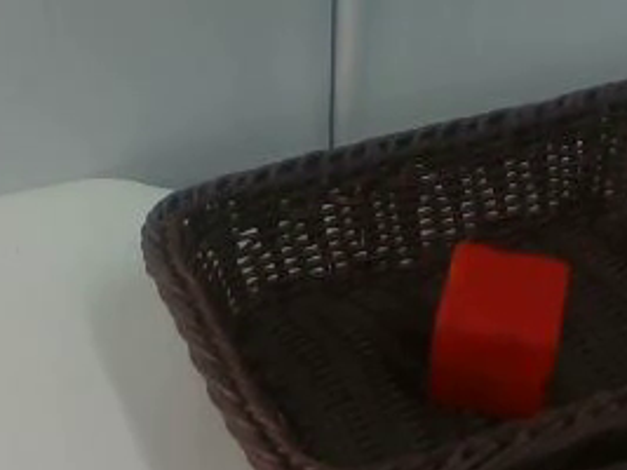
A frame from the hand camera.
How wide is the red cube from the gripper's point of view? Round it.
5cm
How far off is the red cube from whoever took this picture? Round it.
56cm
